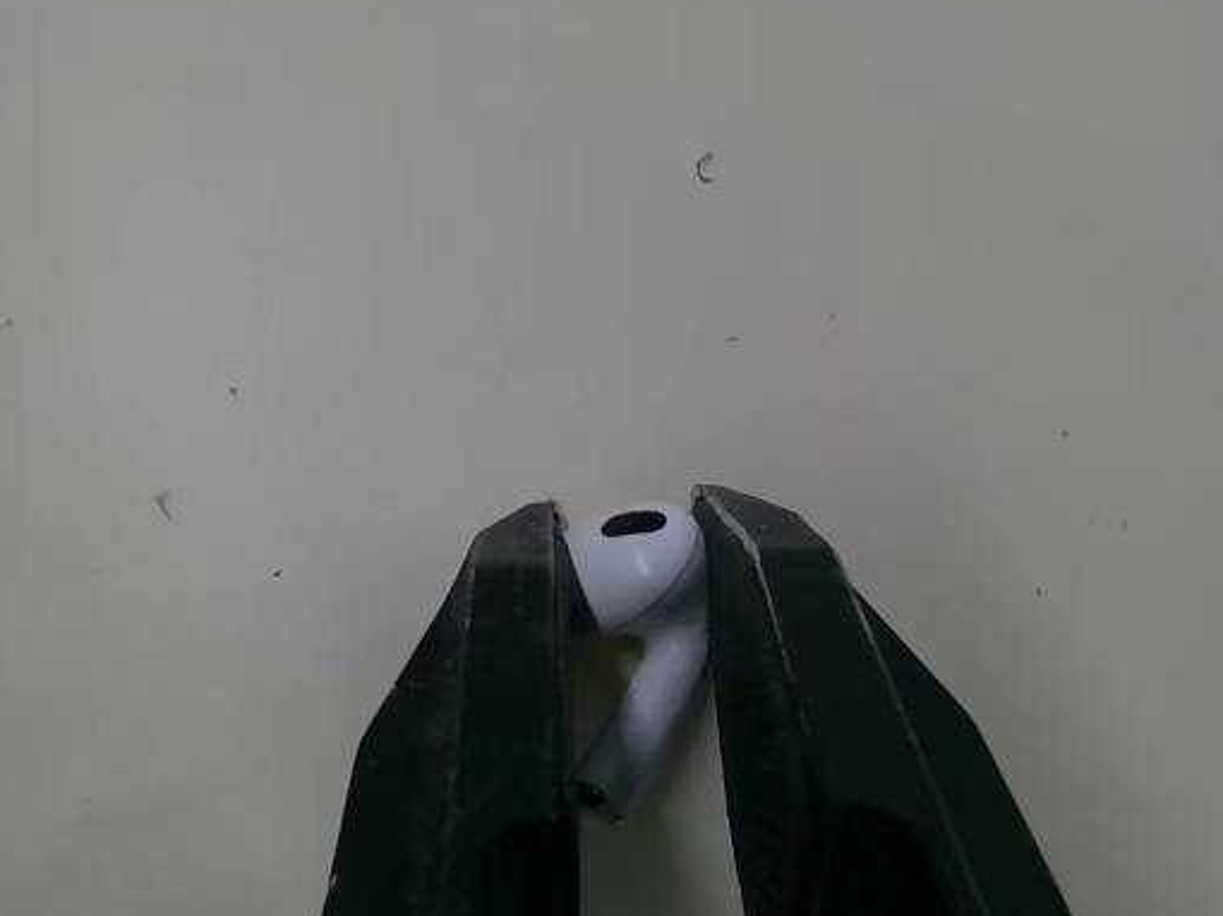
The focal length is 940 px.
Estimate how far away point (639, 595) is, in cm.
8.9
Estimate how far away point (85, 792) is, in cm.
9.3
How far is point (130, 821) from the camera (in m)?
0.09
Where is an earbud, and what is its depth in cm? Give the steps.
Position in the image: (639, 559)
Edges: (634, 507), (645, 785)
Span in the image = √((645 − 634)² + (785 − 507)²) = 278 px
Physical span ≈ 2.7 cm
Depth = focal length × physical span ÷ span in the image = 940 × 2.7 ÷ 278 = 9.1 cm
